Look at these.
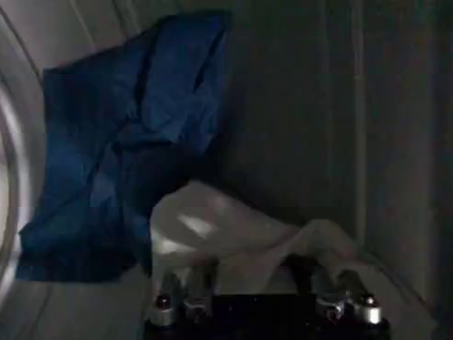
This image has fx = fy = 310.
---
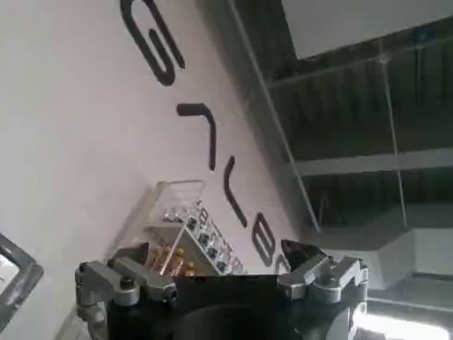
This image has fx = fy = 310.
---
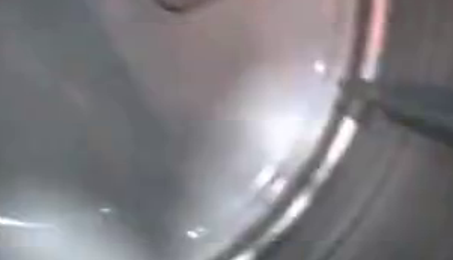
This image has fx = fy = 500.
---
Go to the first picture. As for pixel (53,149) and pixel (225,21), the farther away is pixel (53,149).
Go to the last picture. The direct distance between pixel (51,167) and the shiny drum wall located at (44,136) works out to 2.5 cm.
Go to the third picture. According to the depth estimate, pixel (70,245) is 39.9 cm from the camera.
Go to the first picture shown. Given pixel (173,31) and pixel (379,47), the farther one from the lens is pixel (173,31).
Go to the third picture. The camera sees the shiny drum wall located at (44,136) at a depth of 39.3 cm.
